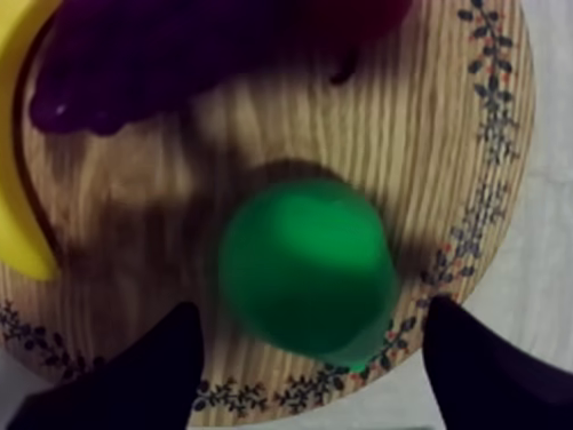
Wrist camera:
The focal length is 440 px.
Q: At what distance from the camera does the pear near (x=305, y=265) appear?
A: Approx. 14.3 cm
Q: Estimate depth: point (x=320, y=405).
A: Approx. 21.7 cm
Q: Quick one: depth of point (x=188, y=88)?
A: Approx. 15.1 cm
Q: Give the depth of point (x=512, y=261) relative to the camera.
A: Approx. 22.1 cm
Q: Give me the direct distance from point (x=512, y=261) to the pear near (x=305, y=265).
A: Approx. 14.2 cm
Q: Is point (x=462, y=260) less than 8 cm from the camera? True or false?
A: False
